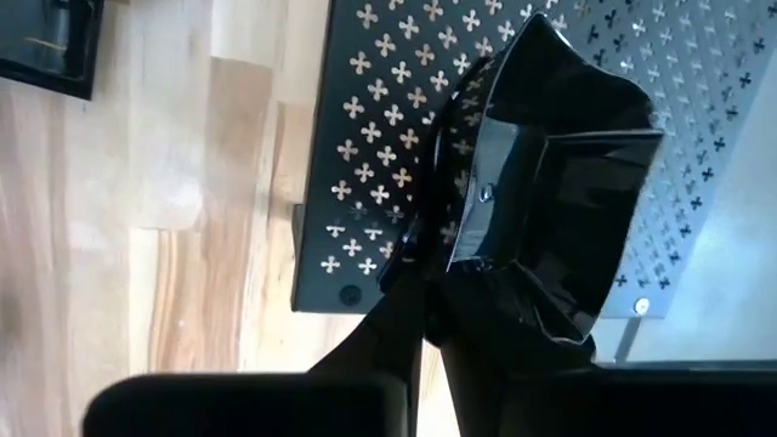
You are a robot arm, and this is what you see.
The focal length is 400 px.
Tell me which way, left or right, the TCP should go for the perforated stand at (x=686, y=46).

Should be right.

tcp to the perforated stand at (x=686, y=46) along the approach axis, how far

About 9.8 cm.

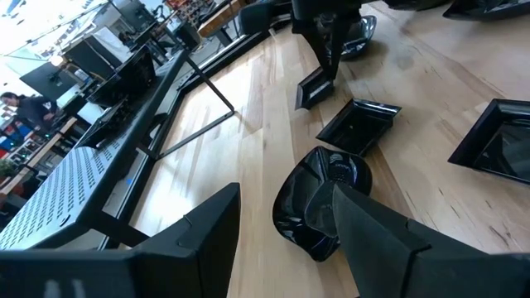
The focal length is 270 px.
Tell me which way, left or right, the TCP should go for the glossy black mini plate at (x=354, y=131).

Should be right.

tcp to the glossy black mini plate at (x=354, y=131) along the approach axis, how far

About 17.0 cm.

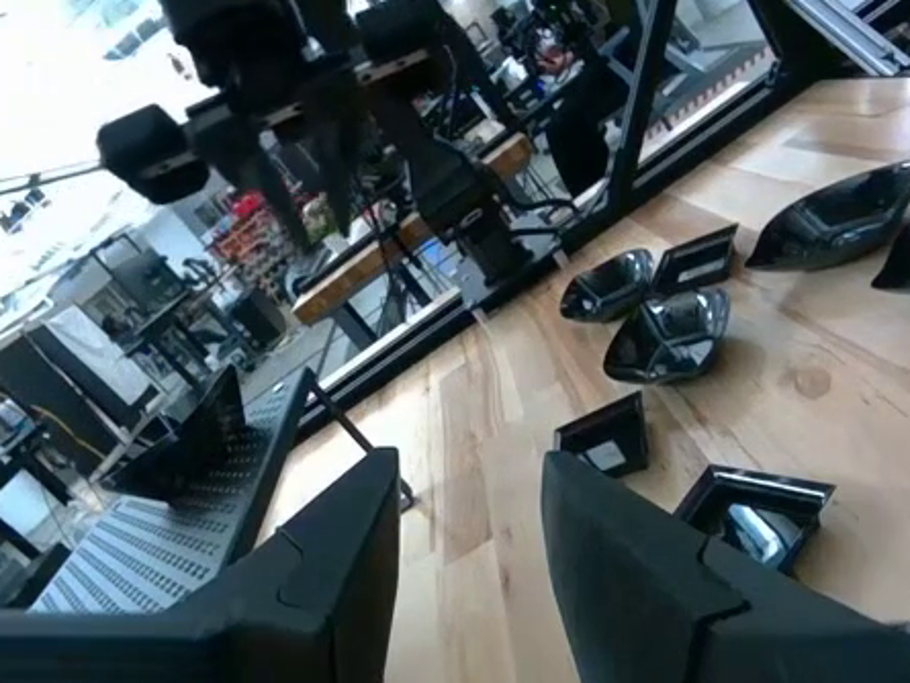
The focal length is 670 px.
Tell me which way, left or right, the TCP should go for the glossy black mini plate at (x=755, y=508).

Should be right.

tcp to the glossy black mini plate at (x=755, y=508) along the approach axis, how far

About 16.1 cm.

